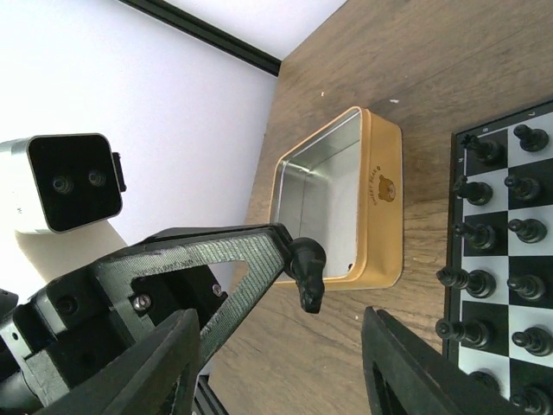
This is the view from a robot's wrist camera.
> How far must you still advance to be level with the black pawn at column 534, row 140? Give it in m.
0.147 metres.
> Relative to my gripper, is the black pawn at column 534, row 140 on the left or the right?
Right.
> How far is the board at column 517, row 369 from the end effector fingertips? Give it in m.
0.190 metres.
